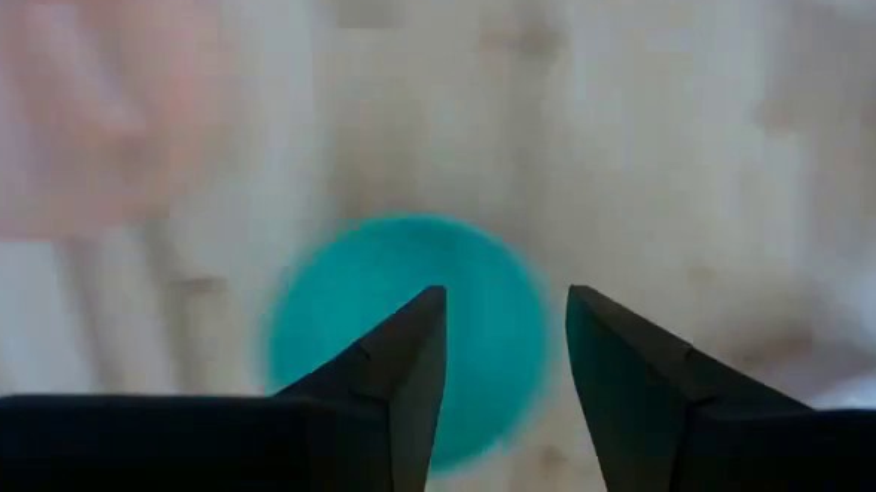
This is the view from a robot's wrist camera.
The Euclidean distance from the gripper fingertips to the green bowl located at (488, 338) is 8 inches.
